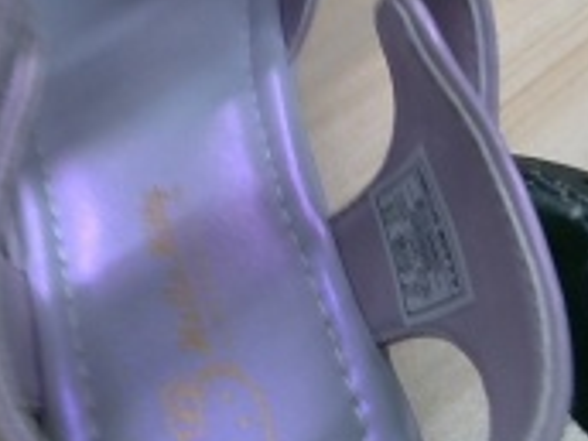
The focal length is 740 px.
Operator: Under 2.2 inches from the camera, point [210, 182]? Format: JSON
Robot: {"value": false}
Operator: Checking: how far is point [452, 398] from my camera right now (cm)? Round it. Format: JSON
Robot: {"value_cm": 13}
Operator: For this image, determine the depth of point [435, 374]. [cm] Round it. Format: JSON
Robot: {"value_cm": 13}
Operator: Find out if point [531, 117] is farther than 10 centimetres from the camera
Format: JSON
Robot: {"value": true}
